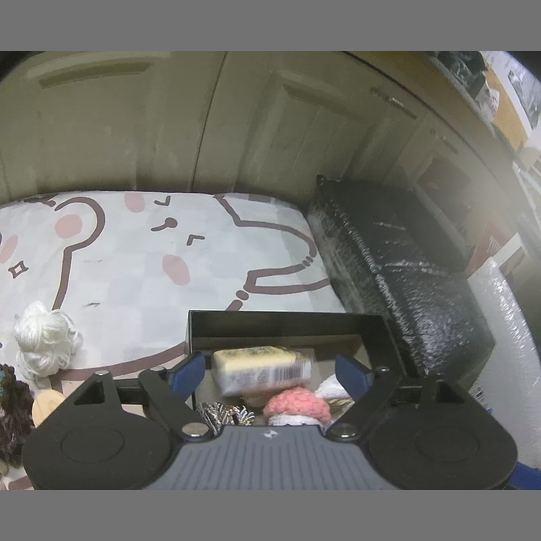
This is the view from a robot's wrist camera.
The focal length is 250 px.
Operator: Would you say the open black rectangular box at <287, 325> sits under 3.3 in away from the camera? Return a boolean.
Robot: false
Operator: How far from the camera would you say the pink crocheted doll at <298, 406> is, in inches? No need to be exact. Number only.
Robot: 6
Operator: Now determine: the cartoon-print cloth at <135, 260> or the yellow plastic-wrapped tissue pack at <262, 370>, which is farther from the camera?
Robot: cartoon-print cloth
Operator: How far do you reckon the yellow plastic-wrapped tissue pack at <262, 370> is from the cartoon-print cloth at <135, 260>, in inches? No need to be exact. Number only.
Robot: 8
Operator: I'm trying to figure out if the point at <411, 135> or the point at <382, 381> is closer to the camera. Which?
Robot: point at <382, 381>
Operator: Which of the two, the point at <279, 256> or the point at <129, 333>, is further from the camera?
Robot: point at <279, 256>
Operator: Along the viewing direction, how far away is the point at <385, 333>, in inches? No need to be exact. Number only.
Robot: 9
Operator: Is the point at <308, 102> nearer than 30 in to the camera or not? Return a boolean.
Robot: true
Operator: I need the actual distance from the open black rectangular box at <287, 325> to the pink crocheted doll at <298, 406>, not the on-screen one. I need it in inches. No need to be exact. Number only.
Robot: 3
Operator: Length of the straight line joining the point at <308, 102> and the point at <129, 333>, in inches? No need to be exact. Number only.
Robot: 14
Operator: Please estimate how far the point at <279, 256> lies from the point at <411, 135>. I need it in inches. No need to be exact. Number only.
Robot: 13
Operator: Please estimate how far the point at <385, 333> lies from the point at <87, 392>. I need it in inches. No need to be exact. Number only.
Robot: 9
